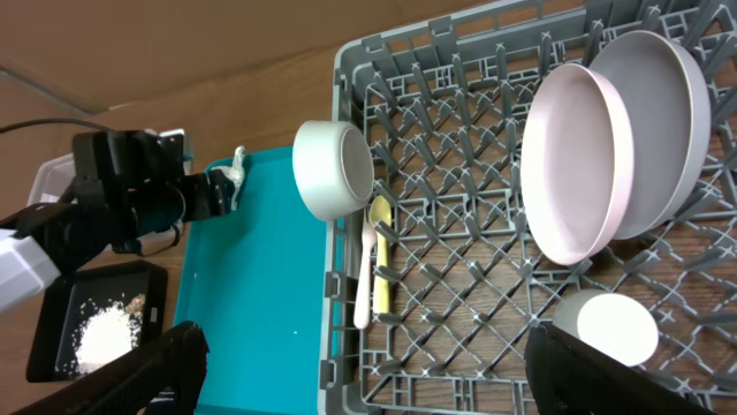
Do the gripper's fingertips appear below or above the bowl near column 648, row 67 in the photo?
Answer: below
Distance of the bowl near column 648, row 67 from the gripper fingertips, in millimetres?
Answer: 360 mm
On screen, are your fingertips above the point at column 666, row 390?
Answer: yes
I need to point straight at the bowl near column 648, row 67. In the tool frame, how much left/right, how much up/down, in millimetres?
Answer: 239 mm right, 47 mm up
